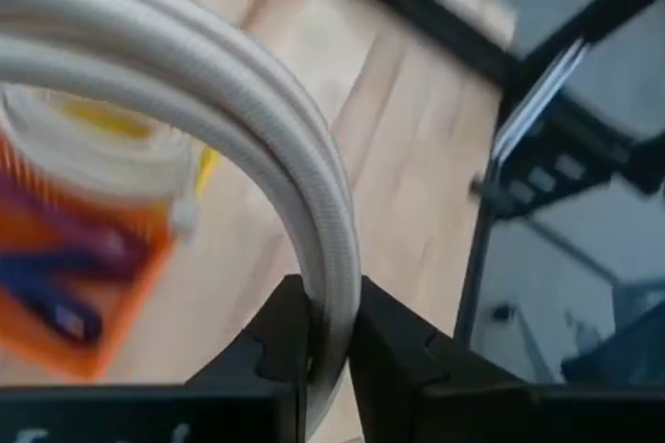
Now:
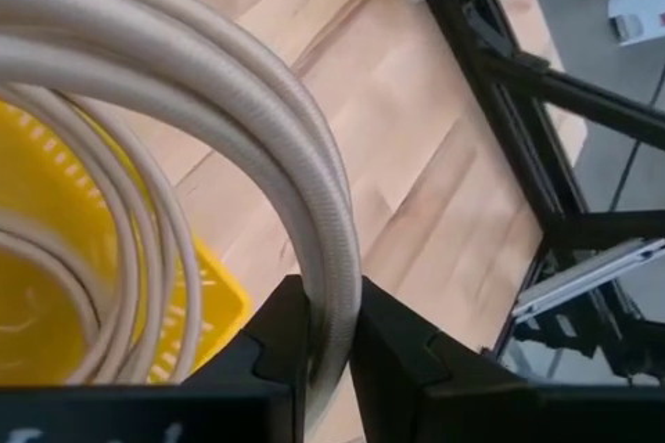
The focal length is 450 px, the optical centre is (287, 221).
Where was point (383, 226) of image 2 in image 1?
[344, 102]
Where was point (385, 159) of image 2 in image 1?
[330, 61]
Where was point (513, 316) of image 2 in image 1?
[497, 152]
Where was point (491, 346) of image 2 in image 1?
[484, 175]
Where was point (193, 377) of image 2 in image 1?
on the gripper
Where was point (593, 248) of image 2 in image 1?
[539, 78]
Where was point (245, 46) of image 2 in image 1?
moved
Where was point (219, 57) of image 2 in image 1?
moved
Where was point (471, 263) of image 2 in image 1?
[436, 118]
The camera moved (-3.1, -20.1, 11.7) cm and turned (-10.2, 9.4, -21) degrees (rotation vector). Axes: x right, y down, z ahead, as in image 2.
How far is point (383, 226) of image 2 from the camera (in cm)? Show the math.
Same point in image 1: (344, 102)
Lens distortion: small
Without the rotation = (344, 102) rotated by (10.2, -9.4, 21) degrees = (328, 32)
Shift in y = 32 - 226 = -194 px
Pixels from centre = 32 - 221 = -189 px
Depth = (focal length * move down - pixels from centre * move ahead) / shift = (450 * (-20.1) - (-189) * 11.7) / (-194) = (-9045 - (-2211.3)) / (-194) = -6833.7 / (-194) = 35.2 cm
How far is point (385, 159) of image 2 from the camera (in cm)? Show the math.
Same point in image 1: (330, 61)
Lens distortion: small
Without the rotation = (330, 61) rotated by (10.2, -9.4, 21) degrees = (331, -17)
Shift in y = -17 - 159 = -176 px
Pixels from centre = -17 - 221 = -238 px
Depth = (focal length * move down - pixels from centre * move ahead) / shift = (450 * (-20.1) - (-238) * 11.7) / (-176) = (-9045 - (-2784.6)) / (-176) = -6260.4 / (-176) = 35.6 cm
